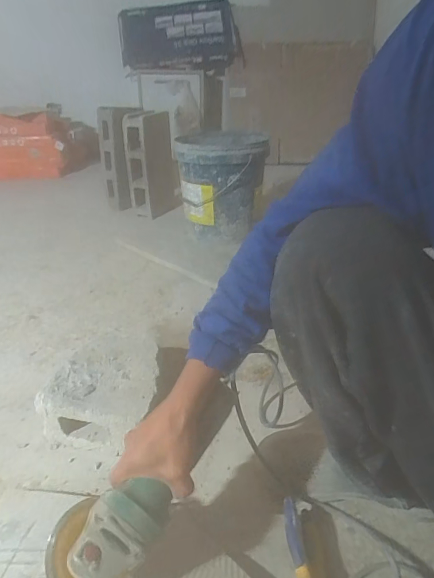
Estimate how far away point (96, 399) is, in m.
0.640
